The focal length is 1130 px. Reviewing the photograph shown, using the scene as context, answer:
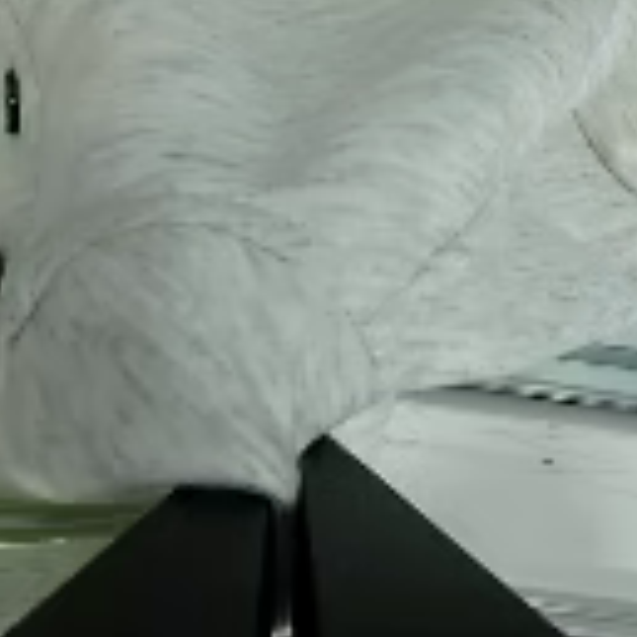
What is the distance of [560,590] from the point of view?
43.6cm

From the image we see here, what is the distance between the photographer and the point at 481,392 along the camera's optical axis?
0.399 metres

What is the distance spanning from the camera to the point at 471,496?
16.41 inches

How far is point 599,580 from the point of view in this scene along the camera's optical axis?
1.428 feet

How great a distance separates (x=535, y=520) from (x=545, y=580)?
0.028 meters

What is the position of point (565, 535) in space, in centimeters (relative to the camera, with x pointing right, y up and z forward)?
(9.2, -8.1, 42.6)

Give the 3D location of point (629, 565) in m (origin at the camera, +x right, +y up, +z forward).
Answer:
(0.117, -0.093, 0.433)

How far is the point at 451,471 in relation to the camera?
41.2 centimetres

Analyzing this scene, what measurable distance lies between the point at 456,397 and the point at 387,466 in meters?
0.035

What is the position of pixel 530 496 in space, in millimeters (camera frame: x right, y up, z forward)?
(78, -65, 418)

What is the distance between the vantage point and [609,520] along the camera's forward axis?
425mm

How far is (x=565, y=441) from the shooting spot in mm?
410

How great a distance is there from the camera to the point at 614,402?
405 mm

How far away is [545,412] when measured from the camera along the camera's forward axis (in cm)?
40.5
